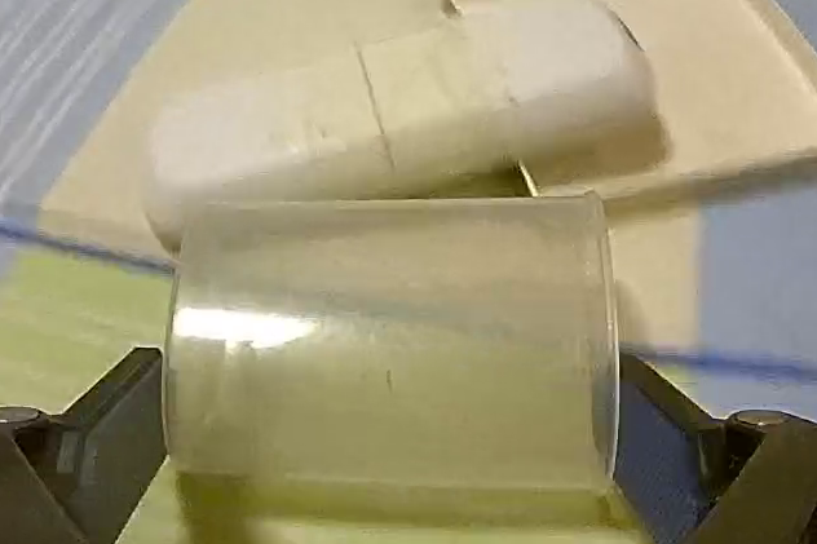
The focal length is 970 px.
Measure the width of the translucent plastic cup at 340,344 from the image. 0.04 metres
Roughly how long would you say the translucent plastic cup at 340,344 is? 0.06 metres
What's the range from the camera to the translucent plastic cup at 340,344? 0.13 metres
